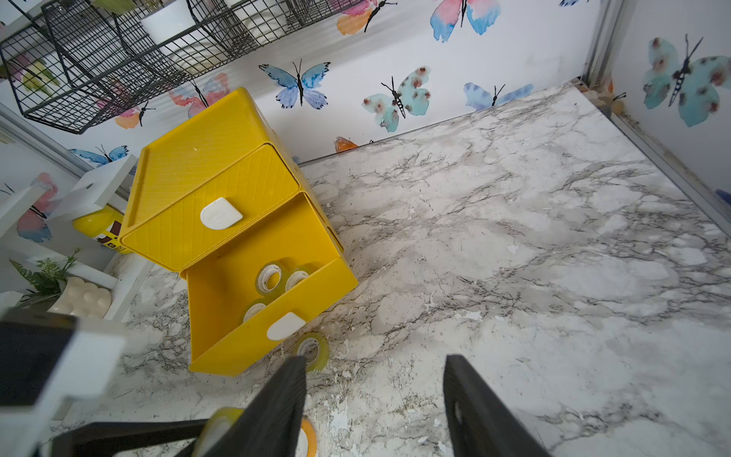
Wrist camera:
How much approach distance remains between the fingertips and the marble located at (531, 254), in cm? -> 23.4
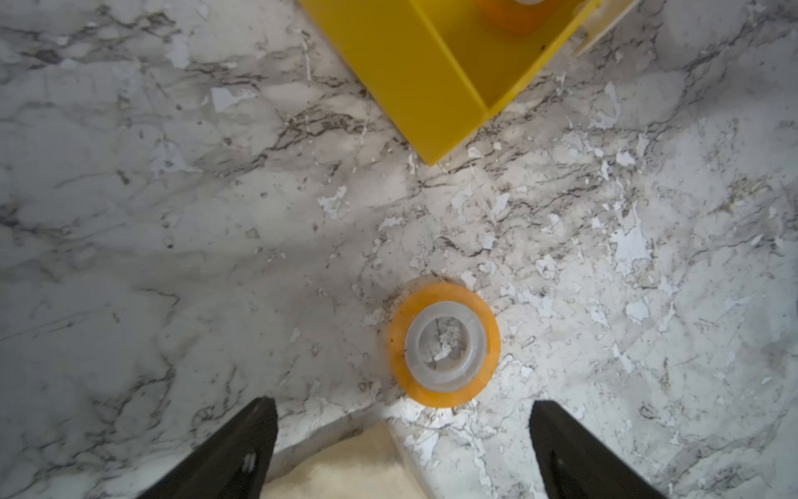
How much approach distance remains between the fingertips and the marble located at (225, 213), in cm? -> 5.4
